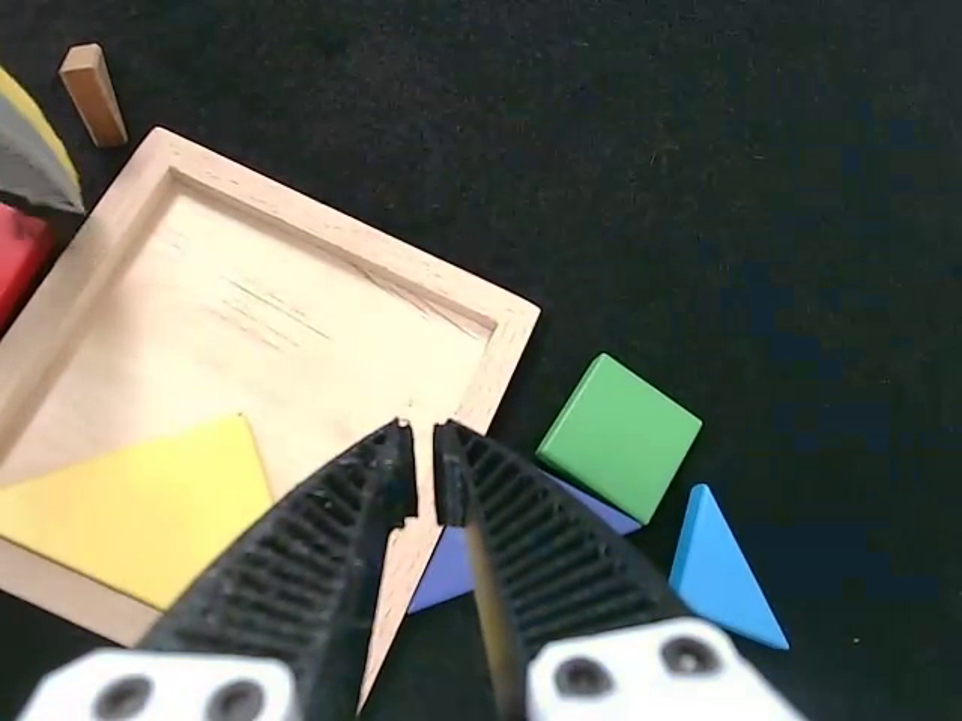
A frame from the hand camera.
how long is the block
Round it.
3 centimeters.
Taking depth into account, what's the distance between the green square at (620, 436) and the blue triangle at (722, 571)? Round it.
4 centimeters.
